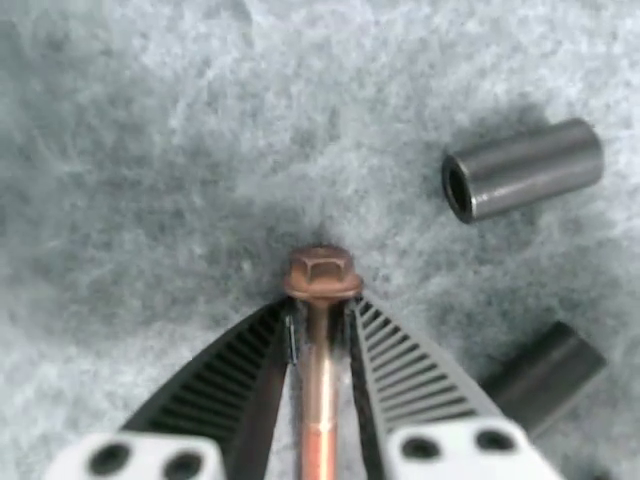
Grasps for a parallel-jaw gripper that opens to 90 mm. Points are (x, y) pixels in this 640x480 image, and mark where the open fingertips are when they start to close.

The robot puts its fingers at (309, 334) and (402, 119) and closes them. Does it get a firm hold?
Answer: No

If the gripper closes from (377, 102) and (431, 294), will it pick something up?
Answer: No

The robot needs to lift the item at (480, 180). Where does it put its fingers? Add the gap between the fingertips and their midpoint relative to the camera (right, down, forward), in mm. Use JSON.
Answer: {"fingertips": [[493, 87], [532, 245]], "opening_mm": 40, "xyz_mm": [47, -18, 111]}

